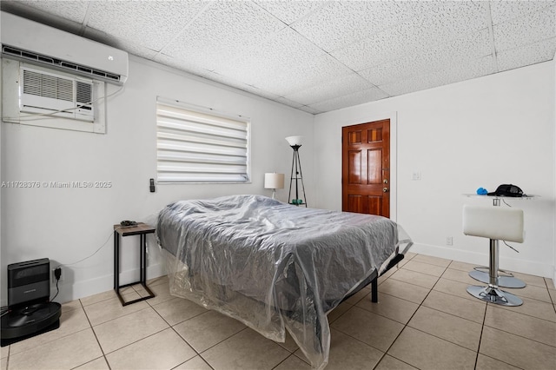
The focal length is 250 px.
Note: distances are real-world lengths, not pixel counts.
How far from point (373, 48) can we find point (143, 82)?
2505 mm

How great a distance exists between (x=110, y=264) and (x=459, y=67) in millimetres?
4501

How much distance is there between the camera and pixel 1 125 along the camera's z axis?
2.06 meters

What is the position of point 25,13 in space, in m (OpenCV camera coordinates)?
(-2.06, -1.40, 2.06)

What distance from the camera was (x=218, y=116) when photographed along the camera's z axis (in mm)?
3572

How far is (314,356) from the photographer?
133 cm

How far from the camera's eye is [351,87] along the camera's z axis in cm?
368

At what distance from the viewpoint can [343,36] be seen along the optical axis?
236 cm

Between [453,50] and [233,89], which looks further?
[233,89]

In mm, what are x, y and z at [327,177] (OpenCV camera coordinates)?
(984, -146, 4973)

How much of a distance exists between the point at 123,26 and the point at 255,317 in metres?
2.61

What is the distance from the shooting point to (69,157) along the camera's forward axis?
7.74 ft

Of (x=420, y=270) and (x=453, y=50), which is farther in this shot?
(x=420, y=270)

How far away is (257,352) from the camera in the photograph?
5.40 feet

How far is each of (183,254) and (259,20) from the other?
7.01ft

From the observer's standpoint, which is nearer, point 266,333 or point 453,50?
point 266,333

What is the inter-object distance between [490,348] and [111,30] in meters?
3.86

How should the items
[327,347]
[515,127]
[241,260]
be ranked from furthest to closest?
[515,127] → [241,260] → [327,347]

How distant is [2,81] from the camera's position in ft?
6.77

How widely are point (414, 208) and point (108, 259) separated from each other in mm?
4089

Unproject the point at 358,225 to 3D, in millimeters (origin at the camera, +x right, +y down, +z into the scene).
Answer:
(670, 337, 2104)

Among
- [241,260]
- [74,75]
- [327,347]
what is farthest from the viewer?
[74,75]

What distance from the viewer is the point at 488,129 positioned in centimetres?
326
